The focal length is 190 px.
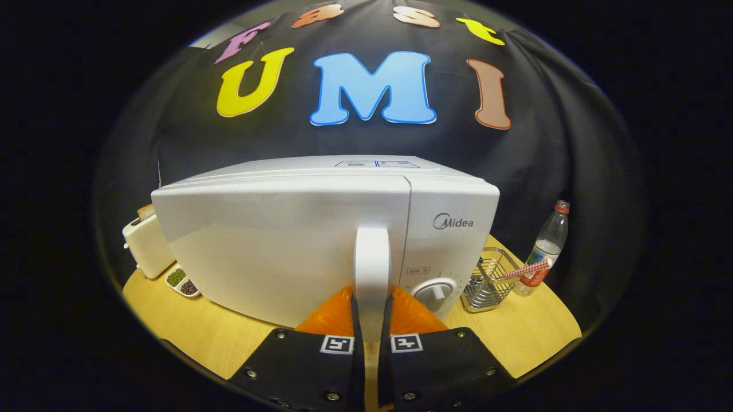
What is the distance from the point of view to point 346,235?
0.381 feet

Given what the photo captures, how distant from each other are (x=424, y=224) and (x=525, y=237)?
0.64m

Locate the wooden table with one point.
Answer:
(229,337)

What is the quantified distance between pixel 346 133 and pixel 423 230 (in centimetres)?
44.1

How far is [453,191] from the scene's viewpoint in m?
0.10

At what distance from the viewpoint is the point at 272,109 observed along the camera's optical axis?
41.8cm

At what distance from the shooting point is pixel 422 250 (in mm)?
121

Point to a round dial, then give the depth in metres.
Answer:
(435, 293), 0.131 metres

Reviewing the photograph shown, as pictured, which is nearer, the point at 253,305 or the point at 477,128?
the point at 253,305

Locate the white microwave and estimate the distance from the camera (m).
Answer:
[320,229], 0.114 m

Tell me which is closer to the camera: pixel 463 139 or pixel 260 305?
pixel 260 305

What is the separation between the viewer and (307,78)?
385mm

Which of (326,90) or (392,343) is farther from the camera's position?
(326,90)

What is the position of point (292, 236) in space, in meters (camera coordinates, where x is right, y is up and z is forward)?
(-0.052, -0.017, 0.117)

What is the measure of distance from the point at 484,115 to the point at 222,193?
24.09 inches

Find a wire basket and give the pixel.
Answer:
(487,281)

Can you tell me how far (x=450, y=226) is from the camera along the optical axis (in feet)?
0.37

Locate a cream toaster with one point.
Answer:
(146, 246)

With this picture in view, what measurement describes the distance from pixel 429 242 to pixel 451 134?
1.496 ft

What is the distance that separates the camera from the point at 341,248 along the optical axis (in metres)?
0.12

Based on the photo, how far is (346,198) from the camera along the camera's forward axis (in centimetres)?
10.6

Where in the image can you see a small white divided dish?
[182,282]

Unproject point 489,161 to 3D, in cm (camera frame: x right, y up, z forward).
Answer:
(34.6, 17.6, 45.0)
